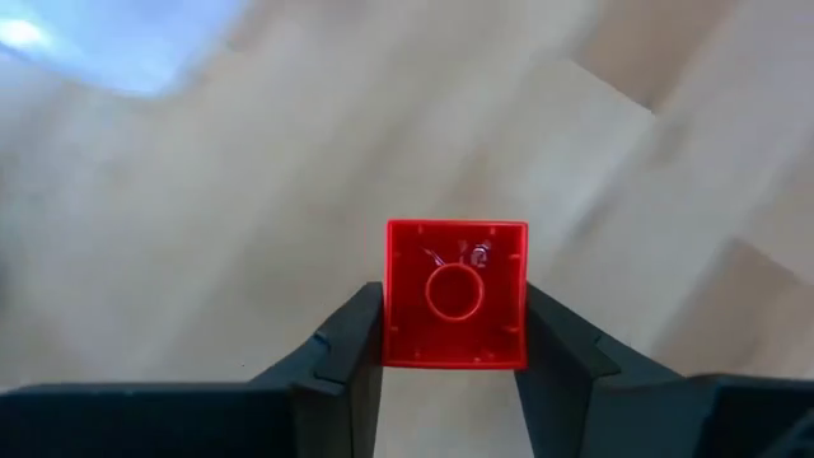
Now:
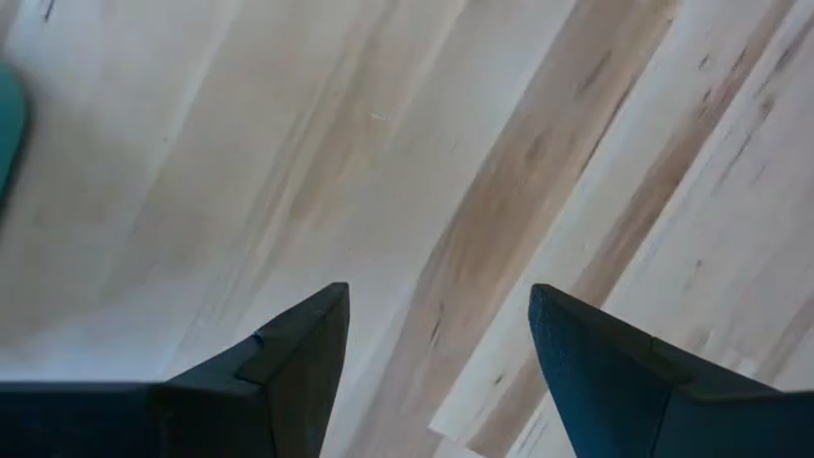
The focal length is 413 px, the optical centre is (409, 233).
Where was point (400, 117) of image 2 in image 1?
[448, 393]
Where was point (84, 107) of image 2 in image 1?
[45, 316]
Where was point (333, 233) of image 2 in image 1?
out of view
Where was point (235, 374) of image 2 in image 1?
on the gripper
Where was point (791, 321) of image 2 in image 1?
out of view
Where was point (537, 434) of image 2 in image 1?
out of view
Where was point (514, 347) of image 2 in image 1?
out of view
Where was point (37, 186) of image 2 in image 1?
out of view
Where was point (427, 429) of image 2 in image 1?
out of view
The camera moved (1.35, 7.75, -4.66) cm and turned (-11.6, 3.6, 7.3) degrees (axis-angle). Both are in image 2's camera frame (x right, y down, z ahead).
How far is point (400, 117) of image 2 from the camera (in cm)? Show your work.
Match in image 1: (448, 393)
Lens distortion: small
With the camera's turn undone = (448, 393) rotated by (11.6, -3.6, -7.3) degrees = (434, 298)
Parallax in y = 298 - 117 = 181 px
Pixels from centre = 298 - 233 = 65 px
Depth = (focal length · move down - pixels from centre · move ahead) / parallax = (413 · 7.75 - 65 · (-4.66)) / 181 = (3200.75 - (-302.9)) / 181 = 3503.65 / 181 = 19.4 cm
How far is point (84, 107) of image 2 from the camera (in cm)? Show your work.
Match in image 1: (45, 316)
Lens distortion: small
With the camera's turn undone = (45, 316) rotated by (11.6, -3.6, -7.3) degrees = (18, 282)
Parallax in y = 282 - 107 = 175 px
Pixels from centre = 282 - 233 = 49 px
Depth = (focal length · move down - pixels from centre · move ahead) / parallax = (413 · 7.75 - 49 · (-4.66)) / 175 = (3200.75 - (-228.34)) / 175 = 3429.09 / 175 = 19.6 cm
